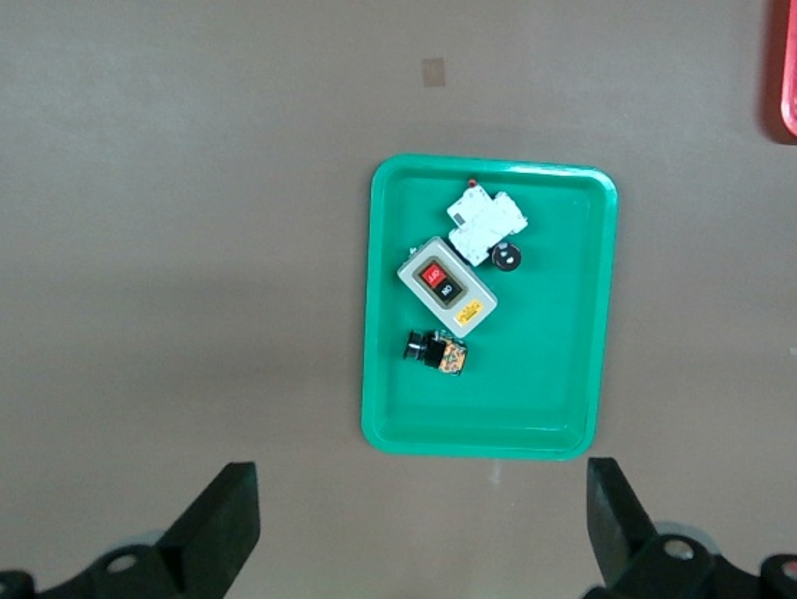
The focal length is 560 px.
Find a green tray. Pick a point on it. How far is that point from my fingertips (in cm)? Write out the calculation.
Where the fingertips would meet: at (425, 470), depth ~ 16.4 cm
Green tray: at (524, 398), depth ~ 64.8 cm
Ahead = object depth - fingertip depth = 64.8 - 16.4 = 48.4 cm
Right of the fingertips ~ 8.4 cm
Down from the fingertips ~ 9.8 cm
Total distance = sqrt(ahead**2 + right**2 + down**2) = sqrt(48.4**2 + 8.4**2 + 9.8**2) = 50.1 cm
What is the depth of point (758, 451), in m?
0.68
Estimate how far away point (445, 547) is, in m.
0.67
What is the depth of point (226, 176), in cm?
59.6
